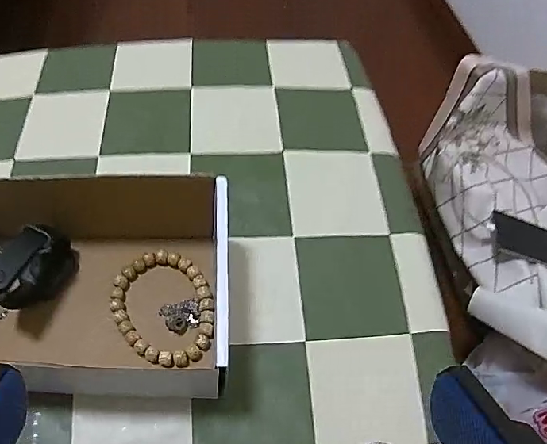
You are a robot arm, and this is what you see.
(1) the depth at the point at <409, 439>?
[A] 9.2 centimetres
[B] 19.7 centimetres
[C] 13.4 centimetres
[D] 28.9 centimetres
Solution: D
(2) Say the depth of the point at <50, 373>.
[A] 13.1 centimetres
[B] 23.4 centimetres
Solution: B
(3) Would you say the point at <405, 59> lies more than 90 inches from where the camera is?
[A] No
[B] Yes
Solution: A
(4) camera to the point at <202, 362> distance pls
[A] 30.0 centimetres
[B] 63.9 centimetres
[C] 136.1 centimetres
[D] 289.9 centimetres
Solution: A
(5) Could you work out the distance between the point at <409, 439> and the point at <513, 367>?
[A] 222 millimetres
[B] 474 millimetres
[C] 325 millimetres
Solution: B
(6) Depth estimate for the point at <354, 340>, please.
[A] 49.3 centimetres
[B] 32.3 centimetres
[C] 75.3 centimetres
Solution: B
